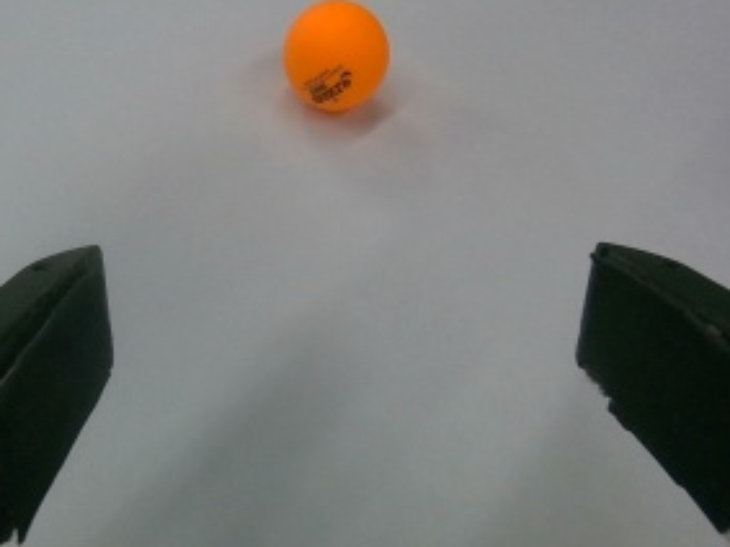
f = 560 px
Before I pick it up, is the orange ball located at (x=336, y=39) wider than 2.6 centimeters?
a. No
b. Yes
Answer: b.
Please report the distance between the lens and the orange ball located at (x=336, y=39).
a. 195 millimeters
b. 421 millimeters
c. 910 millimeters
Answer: a.
